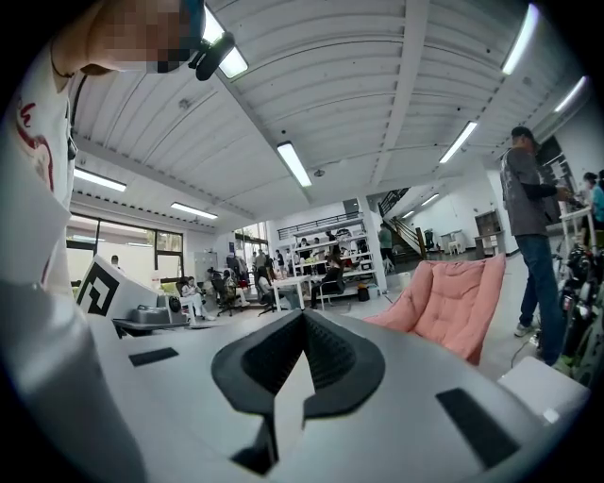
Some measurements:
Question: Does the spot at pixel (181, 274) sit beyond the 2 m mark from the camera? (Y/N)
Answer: Y

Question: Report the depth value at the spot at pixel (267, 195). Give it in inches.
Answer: The spot at pixel (267, 195) sits about 139.0 in away.

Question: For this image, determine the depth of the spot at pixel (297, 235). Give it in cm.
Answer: It's roughly 380.6 cm from the lens.

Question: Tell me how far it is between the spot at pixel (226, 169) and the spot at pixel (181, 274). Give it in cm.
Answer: Approximately 380.4 cm.

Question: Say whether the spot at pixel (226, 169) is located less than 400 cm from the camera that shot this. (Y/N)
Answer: Y

